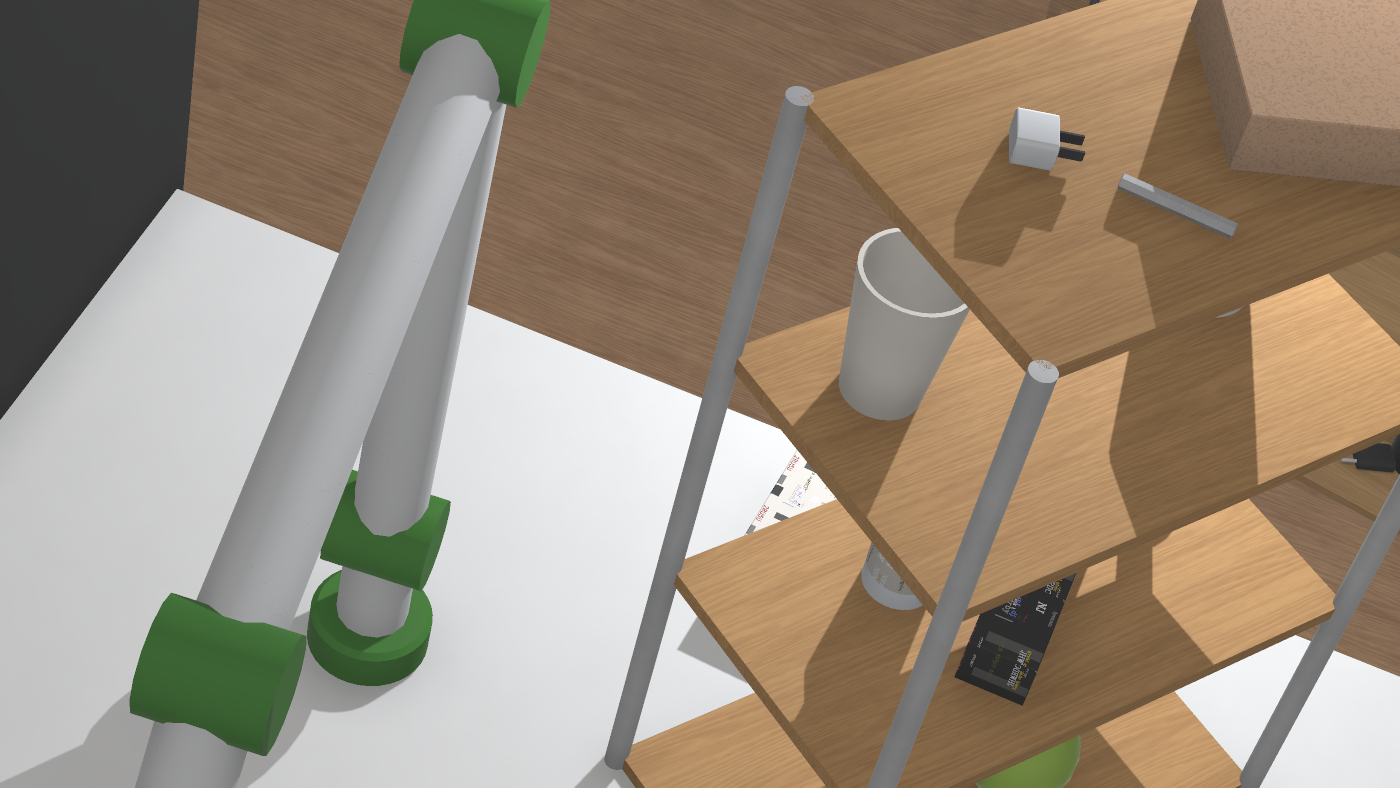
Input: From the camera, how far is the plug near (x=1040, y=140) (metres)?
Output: Maybe 1.59 m.
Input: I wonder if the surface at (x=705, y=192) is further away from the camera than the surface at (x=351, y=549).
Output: Yes
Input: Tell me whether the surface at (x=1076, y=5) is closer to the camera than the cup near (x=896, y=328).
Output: No
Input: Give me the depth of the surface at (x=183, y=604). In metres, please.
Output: The surface at (x=183, y=604) sits about 1.48 m away.
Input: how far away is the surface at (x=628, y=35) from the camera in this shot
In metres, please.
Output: Looks like 3.73 m.
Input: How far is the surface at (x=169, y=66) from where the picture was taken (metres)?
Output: Estimated at 2.20 m.
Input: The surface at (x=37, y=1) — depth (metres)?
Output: I'd estimate 1.91 m.
